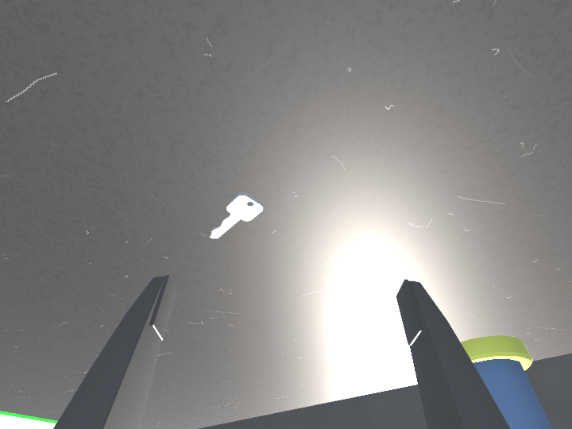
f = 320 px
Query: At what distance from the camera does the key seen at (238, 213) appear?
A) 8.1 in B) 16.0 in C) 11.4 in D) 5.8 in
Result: A
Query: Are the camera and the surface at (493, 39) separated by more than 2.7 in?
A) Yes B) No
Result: A
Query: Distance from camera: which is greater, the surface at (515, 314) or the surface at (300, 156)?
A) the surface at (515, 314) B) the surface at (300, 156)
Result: A
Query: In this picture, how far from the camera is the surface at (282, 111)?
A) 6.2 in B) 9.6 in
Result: A
